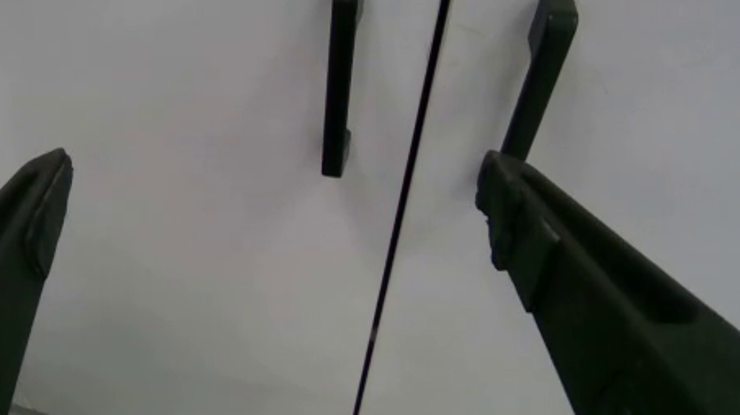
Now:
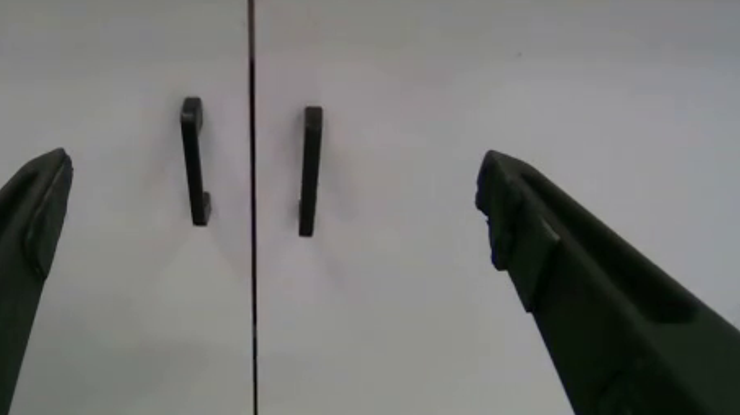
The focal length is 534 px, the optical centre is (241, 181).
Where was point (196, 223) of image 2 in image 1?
[326, 171]
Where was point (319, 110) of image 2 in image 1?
[569, 0]
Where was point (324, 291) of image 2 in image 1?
[484, 294]
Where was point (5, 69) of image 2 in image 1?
out of view
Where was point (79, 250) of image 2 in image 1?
[158, 197]
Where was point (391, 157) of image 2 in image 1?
[664, 95]
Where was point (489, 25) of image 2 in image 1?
out of view
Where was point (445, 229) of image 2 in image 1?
[715, 225]
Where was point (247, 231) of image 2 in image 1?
[394, 194]
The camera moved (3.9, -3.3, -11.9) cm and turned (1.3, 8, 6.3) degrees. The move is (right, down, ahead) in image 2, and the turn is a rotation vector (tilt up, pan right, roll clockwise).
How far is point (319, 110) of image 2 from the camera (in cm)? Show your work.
Same point in image 1: (569, 0)
Lens distortion: small
Corrected for the turn = (569, 0) rotated by (-1.3, -8, -6.3) degrees = (453, -3)
Shift in x = 453 - 319 = 134 px
Pixels from centre = 453 - 241 = 212 px
Depth = (focal length · move right - pixels from centre · move ahead) / shift = (534 · 3.9 - 212 · (-11.9)) / 134 = (2082.6 - (-2522.8)) / 134 = 4605.4 / 134 = 34.4 cm
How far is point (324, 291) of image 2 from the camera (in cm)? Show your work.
Same point in image 1: (484, 294)
Lens distortion: small
Corrected for the turn = (484, 294) rotated by (-1.3, -8, -6.3) degrees = (411, 278)
Shift in x = 411 - 324 = 87 px
Pixels from centre = 411 - 241 = 170 px
Depth = (focal length · move right - pixels from centre · move ahead) / shift = (534 · 3.9 - 170 · (-11.9)) / 87 = (2082.6 - (-2023)) / 87 = 4105.6 / 87 = 47.2 cm
